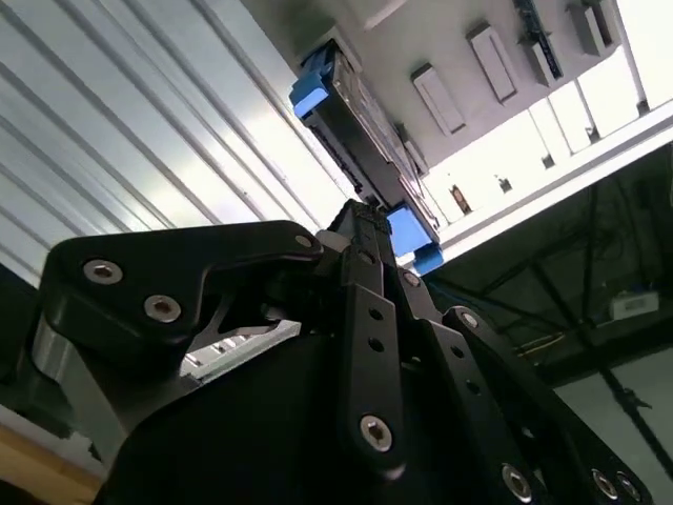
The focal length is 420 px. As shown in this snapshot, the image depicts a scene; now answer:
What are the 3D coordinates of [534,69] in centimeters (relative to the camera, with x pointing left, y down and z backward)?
(-14.9, -13.4, -30.8)

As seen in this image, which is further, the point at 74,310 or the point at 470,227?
the point at 470,227

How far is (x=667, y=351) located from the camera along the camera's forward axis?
160.0 centimetres

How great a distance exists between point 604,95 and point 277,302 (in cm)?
35.1

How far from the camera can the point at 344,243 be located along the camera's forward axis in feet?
0.437

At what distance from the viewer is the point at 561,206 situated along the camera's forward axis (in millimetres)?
1273

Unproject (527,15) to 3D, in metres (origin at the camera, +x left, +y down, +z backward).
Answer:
(-0.132, -0.162, -0.283)

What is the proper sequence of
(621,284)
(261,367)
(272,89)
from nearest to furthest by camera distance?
(261,367), (272,89), (621,284)

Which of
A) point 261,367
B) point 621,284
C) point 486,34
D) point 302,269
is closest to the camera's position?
point 261,367

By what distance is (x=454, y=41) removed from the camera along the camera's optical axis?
0.304 m

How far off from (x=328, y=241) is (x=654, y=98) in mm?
349

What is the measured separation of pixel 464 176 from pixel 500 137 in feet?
0.143

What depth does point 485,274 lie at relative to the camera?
4.604ft

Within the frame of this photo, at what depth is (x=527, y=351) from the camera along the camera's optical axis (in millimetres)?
1614

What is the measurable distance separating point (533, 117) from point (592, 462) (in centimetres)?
32.2

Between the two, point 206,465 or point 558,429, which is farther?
point 558,429

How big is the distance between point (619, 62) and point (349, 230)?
1.016 feet

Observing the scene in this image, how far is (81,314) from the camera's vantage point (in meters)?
0.067

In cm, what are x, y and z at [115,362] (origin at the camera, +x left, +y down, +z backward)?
(3.6, 1.9, -6.9)

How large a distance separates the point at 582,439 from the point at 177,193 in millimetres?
370

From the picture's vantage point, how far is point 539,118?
0.342 meters

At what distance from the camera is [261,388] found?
7.1cm

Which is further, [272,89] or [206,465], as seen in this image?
[272,89]
